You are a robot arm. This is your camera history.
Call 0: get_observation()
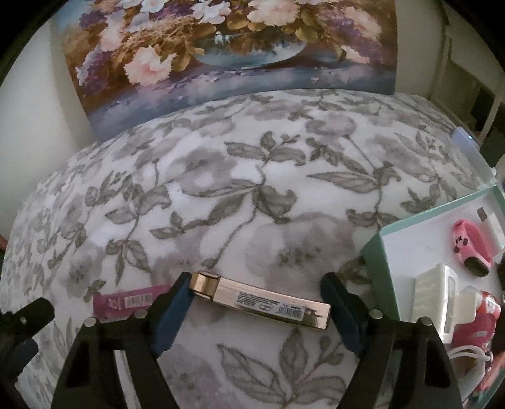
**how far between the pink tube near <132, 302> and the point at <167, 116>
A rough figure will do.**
Around 27 cm

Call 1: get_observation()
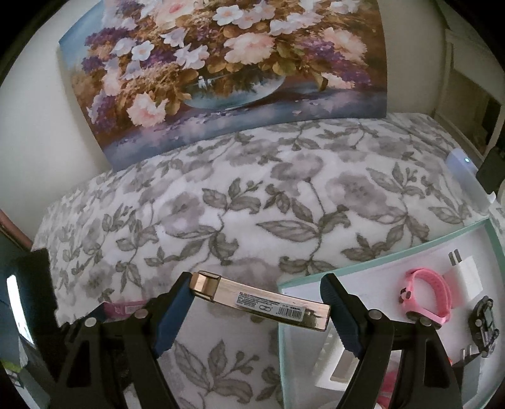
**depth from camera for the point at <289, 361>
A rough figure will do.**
Around 12 cm

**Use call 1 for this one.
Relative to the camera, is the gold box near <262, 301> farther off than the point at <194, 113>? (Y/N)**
N

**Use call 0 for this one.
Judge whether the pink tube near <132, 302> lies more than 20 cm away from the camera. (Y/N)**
N

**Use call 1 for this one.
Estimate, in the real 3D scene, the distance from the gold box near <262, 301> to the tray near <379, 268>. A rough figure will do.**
Around 11 cm

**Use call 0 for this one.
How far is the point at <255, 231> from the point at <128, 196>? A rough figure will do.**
Around 14 cm

